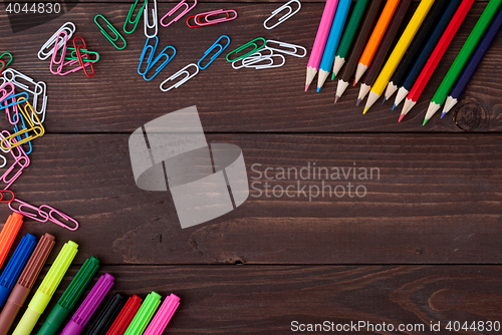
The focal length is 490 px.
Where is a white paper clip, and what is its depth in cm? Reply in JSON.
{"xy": [287, 48], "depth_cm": 30.3}
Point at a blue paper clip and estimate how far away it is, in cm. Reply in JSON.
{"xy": [25, 134], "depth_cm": 30.4}
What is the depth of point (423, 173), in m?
0.30
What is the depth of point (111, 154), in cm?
30.3
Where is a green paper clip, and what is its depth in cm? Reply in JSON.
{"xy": [246, 46], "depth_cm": 30.2}
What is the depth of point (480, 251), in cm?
30.2
